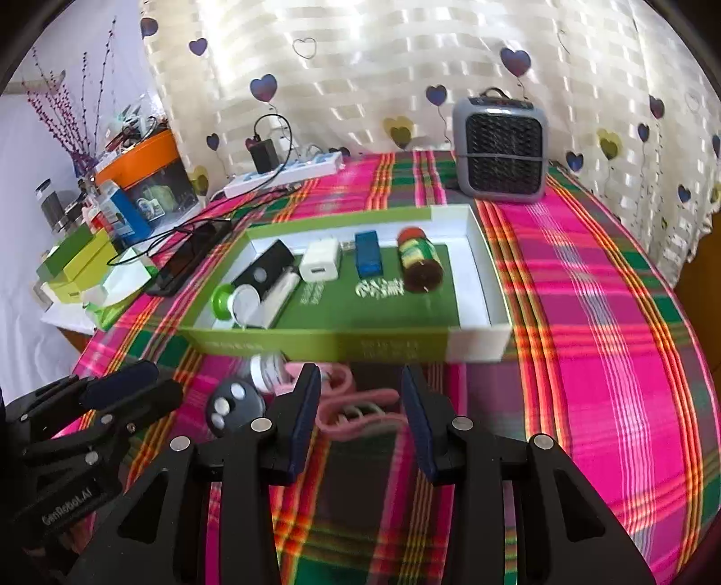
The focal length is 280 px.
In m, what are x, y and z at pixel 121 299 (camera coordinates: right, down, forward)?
(-0.333, -0.003, 0.283)

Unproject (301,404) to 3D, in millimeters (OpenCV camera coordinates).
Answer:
(-20, 35, 90)

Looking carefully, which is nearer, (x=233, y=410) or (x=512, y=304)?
(x=233, y=410)

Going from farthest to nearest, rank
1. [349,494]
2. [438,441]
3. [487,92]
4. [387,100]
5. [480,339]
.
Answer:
1. [387,100]
2. [487,92]
3. [480,339]
4. [349,494]
5. [438,441]

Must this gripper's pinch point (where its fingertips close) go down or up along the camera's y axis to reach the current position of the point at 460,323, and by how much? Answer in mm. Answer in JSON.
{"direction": "up", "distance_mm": 21}

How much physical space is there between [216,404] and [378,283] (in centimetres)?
15.5

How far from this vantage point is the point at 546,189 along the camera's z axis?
315 millimetres

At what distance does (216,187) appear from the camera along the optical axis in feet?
1.856

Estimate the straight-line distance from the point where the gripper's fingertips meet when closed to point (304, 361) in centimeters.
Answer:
6.8

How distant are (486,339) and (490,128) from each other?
0.242m

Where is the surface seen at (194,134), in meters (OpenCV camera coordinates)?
(-0.364, -0.371, 0.452)

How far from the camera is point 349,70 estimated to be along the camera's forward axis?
0.393 metres

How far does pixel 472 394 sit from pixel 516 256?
145 mm

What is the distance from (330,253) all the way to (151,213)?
1.858 feet

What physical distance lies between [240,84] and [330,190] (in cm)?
36.4

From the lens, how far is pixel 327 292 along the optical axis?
0.233 metres

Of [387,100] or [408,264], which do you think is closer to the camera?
[408,264]

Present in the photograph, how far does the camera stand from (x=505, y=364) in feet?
0.512

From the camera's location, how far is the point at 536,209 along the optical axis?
27.8 cm

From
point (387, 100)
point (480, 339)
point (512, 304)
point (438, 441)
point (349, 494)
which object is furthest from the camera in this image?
point (387, 100)

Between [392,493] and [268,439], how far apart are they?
8.7 centimetres

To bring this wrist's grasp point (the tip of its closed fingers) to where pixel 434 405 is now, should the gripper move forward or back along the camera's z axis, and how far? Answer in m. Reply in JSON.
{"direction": "back", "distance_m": 0.042}

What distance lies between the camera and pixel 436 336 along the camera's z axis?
0.147 metres

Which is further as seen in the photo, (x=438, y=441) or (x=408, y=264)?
(x=408, y=264)

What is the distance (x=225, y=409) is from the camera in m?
0.145

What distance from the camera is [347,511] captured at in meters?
0.115

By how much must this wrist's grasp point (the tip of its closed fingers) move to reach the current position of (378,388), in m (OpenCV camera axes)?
(0.011, 0.017, 0.037)
